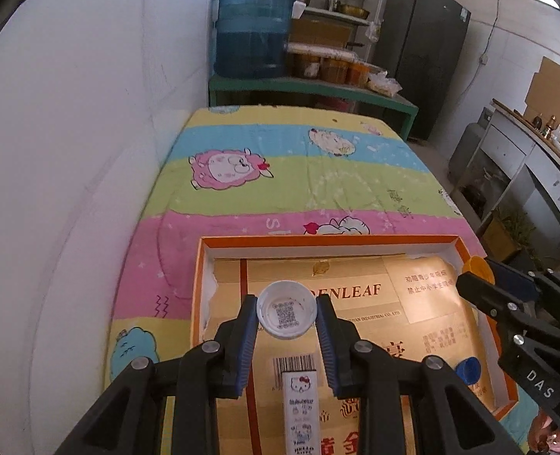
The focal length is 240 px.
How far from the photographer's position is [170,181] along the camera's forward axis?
0.304 metres

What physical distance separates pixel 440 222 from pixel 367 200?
0.422 feet

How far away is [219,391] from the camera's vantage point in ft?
0.209

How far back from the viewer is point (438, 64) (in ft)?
4.114

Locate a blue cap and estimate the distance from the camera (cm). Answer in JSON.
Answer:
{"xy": [467, 368], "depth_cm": 14.7}

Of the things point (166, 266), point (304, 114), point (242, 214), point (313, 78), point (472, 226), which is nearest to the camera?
point (166, 266)

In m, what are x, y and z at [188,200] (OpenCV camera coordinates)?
(-0.113, -0.034, 0.280)

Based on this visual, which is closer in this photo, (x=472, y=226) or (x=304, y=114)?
(x=304, y=114)

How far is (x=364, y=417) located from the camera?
47mm

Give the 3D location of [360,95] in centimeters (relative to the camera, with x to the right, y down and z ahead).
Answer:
(28.9, -48.8, 74.5)

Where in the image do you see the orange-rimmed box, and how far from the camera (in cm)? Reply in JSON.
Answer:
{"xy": [329, 240], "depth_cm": 22.0}

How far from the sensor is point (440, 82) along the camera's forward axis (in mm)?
1383

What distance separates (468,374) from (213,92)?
3.027 ft

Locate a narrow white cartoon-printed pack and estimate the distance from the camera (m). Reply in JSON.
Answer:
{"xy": [301, 418], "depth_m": 0.124}

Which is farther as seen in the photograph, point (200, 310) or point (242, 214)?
point (242, 214)

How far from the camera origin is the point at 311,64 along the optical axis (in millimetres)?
716

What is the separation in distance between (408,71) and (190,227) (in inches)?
77.38

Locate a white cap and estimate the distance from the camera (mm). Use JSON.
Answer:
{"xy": [286, 309], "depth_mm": 118}

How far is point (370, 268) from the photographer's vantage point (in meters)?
0.232

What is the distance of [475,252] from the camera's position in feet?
0.895

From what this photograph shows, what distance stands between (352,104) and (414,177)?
1.686 m
